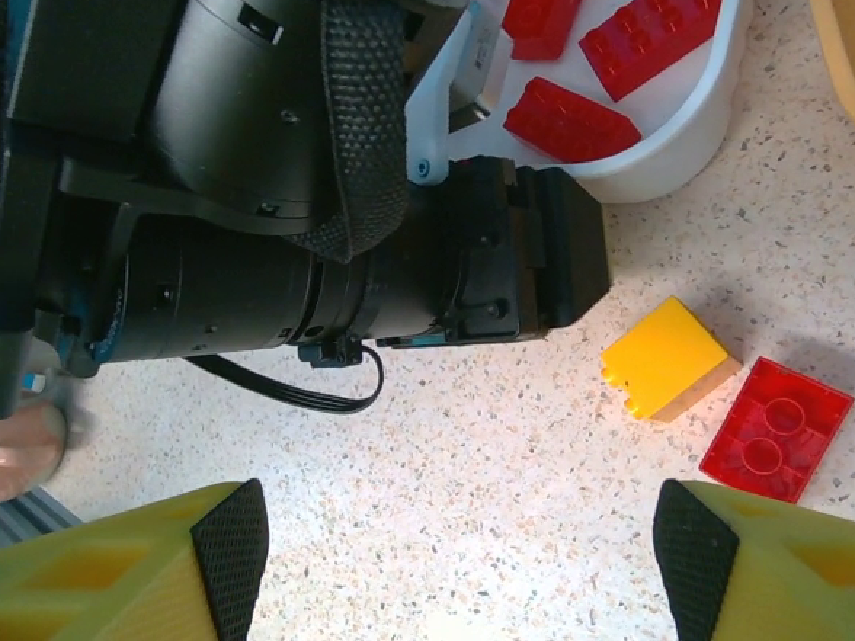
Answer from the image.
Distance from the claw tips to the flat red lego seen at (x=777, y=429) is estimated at 15.4 cm.
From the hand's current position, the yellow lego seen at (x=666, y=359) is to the right.
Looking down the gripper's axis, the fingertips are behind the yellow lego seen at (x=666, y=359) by 11.6 cm.
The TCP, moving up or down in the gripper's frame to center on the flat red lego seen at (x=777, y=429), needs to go 5.7 cm down.
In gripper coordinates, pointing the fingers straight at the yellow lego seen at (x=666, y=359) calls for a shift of 8.0 cm right and 4.5 cm down.
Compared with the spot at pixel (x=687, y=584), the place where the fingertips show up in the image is higher.
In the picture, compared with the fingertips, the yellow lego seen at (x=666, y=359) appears higher.
